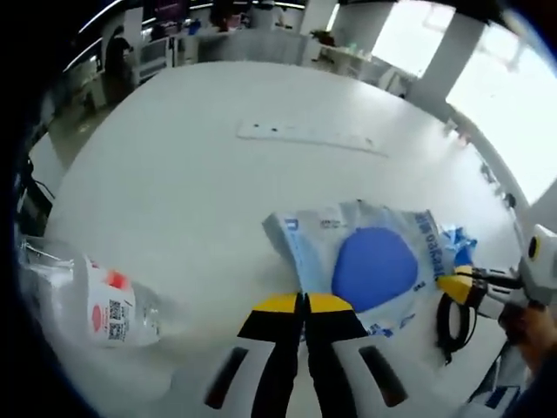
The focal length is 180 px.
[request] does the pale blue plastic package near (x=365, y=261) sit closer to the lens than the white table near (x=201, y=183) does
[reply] yes
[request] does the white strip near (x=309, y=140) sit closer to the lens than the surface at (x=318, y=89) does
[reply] yes
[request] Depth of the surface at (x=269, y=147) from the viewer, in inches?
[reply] The camera is 10.6 inches from the surface at (x=269, y=147).
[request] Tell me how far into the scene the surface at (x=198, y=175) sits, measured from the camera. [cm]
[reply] Around 21.6 centimetres.
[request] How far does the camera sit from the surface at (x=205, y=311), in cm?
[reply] Its depth is about 14.0 centimetres.
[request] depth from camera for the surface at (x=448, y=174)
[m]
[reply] Depth: 0.404 metres.
